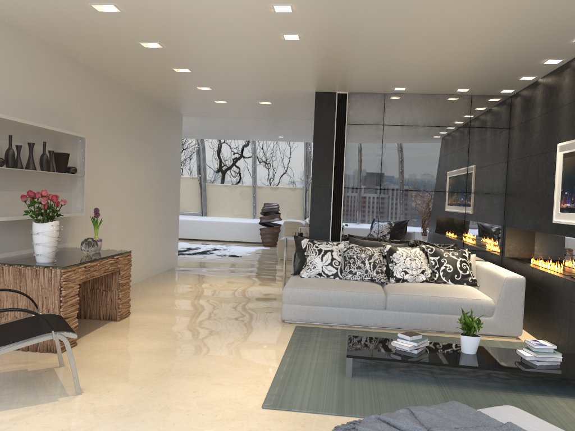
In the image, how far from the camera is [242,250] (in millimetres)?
12894

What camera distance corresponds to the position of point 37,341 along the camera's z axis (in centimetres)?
327

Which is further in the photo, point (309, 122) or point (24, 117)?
point (309, 122)

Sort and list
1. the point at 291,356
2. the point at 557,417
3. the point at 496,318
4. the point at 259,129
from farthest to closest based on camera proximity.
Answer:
the point at 259,129 → the point at 496,318 → the point at 291,356 → the point at 557,417

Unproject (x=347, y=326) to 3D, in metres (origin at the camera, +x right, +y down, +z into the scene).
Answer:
(0.67, 1.25, 5.57)

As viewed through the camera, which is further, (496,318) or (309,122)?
(309,122)

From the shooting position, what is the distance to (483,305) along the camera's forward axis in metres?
5.38

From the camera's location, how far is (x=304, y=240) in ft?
21.0

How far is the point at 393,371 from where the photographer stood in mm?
4152

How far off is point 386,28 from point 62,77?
352cm

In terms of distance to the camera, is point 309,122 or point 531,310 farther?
point 309,122

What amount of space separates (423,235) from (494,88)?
2087 mm

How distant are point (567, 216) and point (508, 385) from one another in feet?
6.07

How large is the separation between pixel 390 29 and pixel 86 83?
3.71 metres

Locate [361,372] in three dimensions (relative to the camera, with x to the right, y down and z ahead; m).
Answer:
(0.61, 1.29, 4.09)

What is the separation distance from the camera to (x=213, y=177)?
15.0 m

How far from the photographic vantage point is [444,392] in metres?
3.74

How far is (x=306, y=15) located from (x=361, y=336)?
2.81 meters

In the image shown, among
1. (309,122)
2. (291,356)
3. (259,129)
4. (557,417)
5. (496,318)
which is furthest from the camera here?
(259,129)

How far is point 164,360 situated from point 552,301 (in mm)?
3847

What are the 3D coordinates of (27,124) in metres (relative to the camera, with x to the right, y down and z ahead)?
(-2.41, -0.84, 4.63)

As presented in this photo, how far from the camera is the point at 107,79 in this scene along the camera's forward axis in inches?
256

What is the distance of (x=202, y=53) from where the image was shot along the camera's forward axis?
17.2 ft
